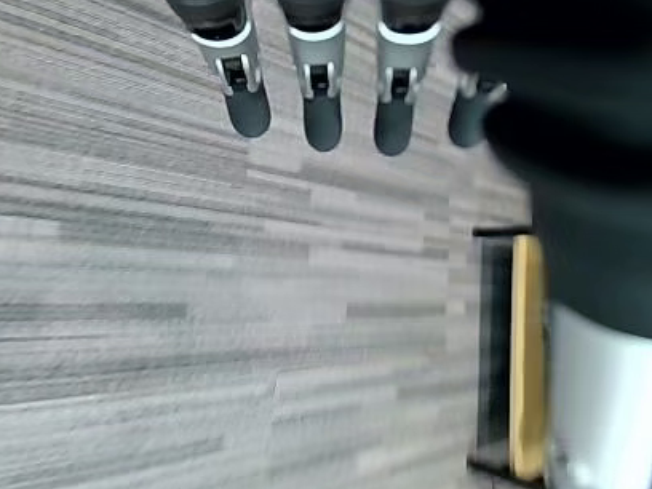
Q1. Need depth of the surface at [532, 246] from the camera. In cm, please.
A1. 112.2

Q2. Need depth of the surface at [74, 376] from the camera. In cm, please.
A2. 64.1

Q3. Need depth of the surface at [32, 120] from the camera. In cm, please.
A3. 60.2

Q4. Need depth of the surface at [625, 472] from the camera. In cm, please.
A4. 5.6

